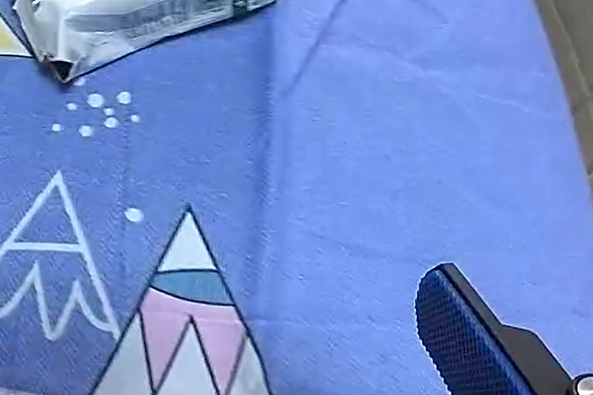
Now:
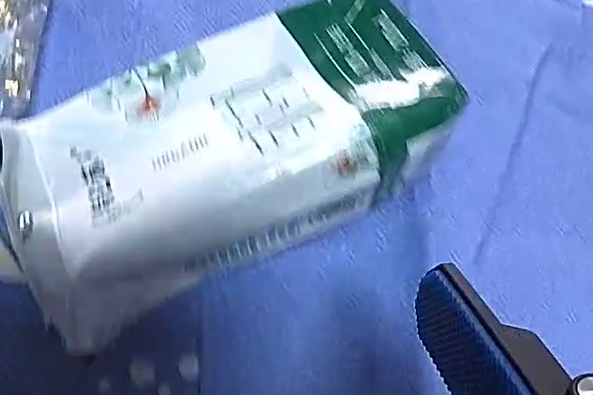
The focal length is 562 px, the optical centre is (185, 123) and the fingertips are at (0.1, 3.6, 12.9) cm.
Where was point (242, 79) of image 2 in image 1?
out of view
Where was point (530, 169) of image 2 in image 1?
[353, 12]
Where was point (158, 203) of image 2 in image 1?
out of view
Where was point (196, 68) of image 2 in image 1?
out of view
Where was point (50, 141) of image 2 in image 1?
out of view
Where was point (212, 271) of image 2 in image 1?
[139, 40]
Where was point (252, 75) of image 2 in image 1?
out of view
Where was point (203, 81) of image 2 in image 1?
out of view
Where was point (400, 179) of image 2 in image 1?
out of view
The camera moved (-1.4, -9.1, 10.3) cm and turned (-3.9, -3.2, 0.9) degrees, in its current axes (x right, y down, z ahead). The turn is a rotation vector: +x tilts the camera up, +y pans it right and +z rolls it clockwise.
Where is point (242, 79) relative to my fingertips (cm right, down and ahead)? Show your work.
Match in image 1: out of view, so can't triangulate
Depth ~ 14.1 cm
Right of the camera = (x - centre x) * depth / focal length = (242 - 185) * 14.1 / 562 = 1.4 cm
Down from the camera = (y - centre y) * depth / focal length = (79 - 123) * 14.1 / 562 = -1.1 cm
Offset = (right, down, depth) - fingertips = (1.4, -1.1, 14.1) - (0.1, 3.6, 12.9) = (1.3, -4.7, 1.2) cm
Between the fingers? no
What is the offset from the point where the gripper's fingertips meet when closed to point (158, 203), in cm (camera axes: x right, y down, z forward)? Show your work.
Match in image 1: out of view, so can't triangulate
Depth ~ 12.4 cm
Right of the camera = (x - centre x) * depth / focal length = (158 - 185) * 12.4 / 562 = -0.6 cm
Down from the camera = (y - centre y) * depth / focal length = (203 - 123) * 12.4 / 562 = 1.8 cm
Offset = (right, down, depth) - fingertips = (-0.6, 1.8, 12.4) - (0.1, 3.6, 12.9) = (-0.7, -1.8, -0.5) cm
Between the fingers? no
